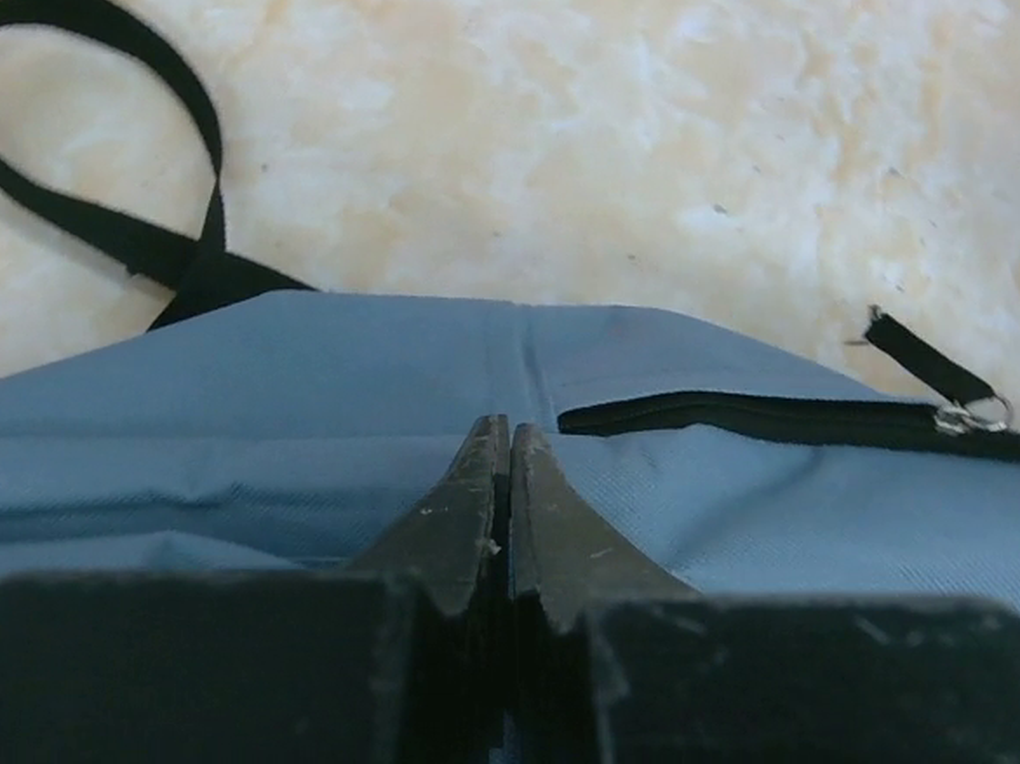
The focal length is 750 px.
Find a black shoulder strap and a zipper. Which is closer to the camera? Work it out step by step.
Black shoulder strap: at (190, 267), depth ≈ 26.8 cm
Zipper: at (893, 425), depth ≈ 18.8 cm
Depths: 18.8 < 26.8
Answer: zipper
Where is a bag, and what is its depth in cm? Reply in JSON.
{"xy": [232, 442], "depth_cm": 19.6}
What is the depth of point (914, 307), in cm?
31.2
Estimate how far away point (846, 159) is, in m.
0.322
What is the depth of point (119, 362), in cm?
20.5
